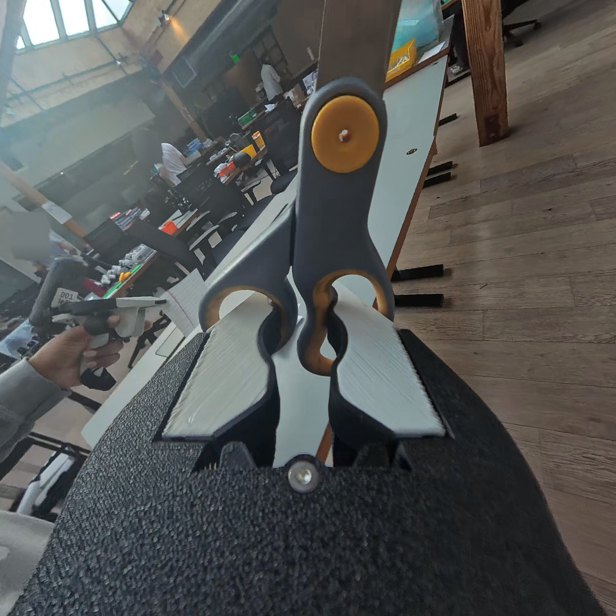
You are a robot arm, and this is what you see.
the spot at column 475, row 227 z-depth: 157 centimeters
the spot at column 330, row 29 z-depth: 6 centimeters
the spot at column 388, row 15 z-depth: 6 centimeters
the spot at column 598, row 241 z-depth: 116 centimeters
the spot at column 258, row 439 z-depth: 7 centimeters
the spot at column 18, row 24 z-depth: 275 centimeters
